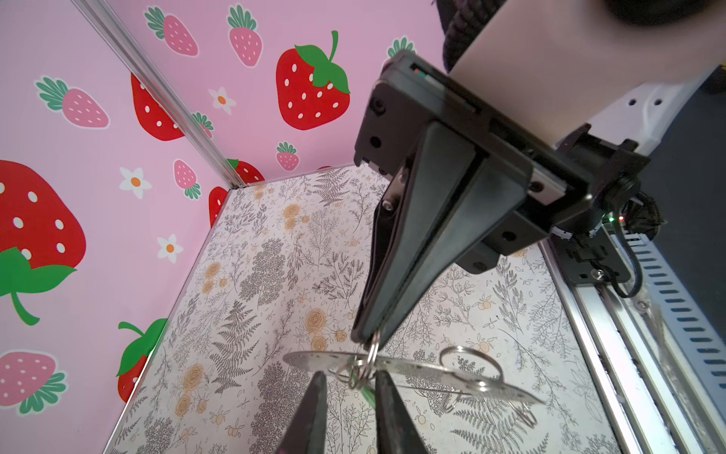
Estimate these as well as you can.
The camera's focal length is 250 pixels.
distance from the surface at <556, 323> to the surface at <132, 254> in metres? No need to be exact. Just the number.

0.75

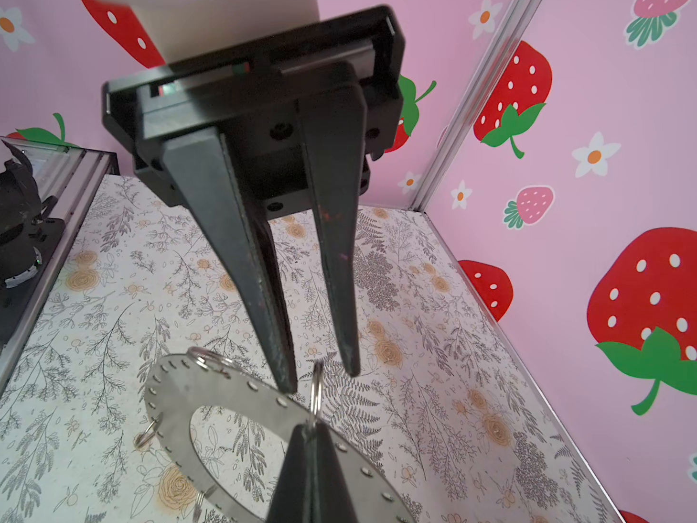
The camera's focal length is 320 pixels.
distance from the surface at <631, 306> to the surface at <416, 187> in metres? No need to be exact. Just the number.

0.50

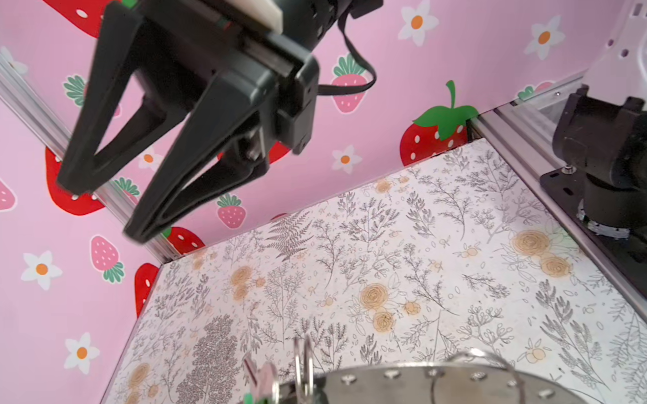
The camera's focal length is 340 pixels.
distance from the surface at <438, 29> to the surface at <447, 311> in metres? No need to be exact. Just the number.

0.43

